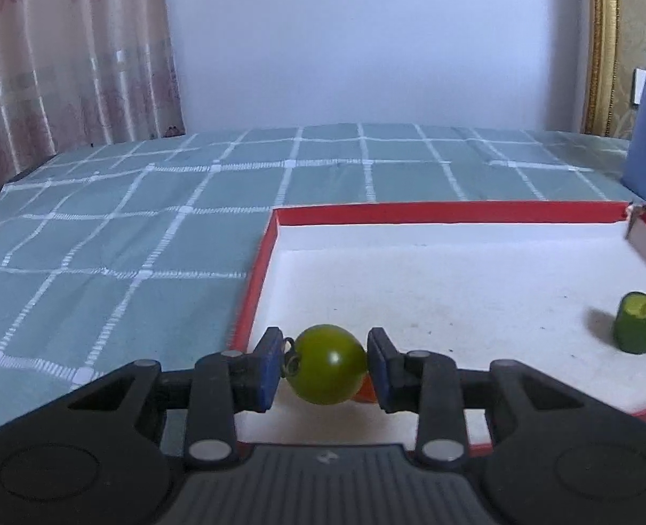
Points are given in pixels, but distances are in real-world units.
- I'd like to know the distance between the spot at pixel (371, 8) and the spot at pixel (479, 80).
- 34.0 cm
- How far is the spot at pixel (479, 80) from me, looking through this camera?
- 89.8 cm
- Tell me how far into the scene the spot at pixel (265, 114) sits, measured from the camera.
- 113.2 cm
